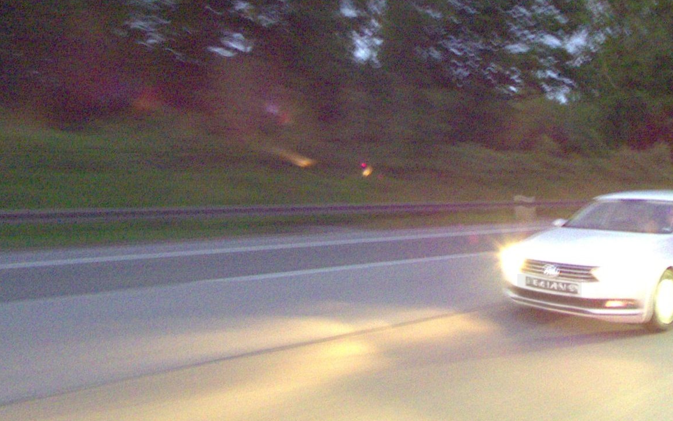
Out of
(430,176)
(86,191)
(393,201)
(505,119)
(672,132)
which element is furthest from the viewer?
(672,132)

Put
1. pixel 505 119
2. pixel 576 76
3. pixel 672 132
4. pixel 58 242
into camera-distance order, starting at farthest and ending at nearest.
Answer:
pixel 672 132, pixel 505 119, pixel 576 76, pixel 58 242

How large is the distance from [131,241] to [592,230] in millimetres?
11741

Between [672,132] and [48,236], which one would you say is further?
[672,132]

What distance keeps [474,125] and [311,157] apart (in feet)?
80.8

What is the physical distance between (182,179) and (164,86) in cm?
1107

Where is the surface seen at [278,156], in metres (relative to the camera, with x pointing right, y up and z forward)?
(-2.31, 2.12, 23.55)

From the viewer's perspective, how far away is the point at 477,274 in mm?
9636

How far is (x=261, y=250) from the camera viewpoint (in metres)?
13.6

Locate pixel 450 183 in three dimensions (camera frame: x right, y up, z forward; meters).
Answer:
(5.83, 1.29, 28.89)

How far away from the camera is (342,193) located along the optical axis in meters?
24.3

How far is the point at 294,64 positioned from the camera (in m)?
38.1

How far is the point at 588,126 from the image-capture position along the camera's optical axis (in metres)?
55.5

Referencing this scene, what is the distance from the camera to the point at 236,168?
22605 millimetres

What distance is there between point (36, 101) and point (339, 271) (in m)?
24.4

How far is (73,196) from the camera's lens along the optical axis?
1832cm

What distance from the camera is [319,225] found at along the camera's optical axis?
19.9 metres

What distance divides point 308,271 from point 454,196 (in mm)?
18749

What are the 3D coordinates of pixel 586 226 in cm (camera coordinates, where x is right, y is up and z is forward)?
(318, -20, 703)

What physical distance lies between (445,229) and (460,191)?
29.4 ft

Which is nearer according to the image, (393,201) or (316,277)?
(316,277)

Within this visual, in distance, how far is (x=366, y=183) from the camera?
2528 cm

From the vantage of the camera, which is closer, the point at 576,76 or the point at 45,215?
the point at 45,215
